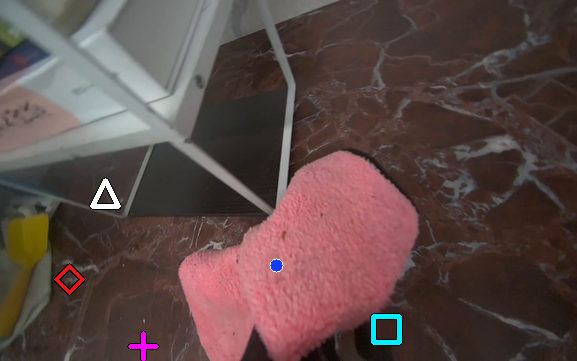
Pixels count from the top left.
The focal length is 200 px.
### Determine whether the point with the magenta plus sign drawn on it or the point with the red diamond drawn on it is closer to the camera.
the point with the magenta plus sign drawn on it

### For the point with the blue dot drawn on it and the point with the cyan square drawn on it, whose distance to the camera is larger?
the point with the cyan square drawn on it

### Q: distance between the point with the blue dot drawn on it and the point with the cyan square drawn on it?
174 mm

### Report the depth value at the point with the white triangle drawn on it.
415 mm

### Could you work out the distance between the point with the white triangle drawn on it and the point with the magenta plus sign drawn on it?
301 mm

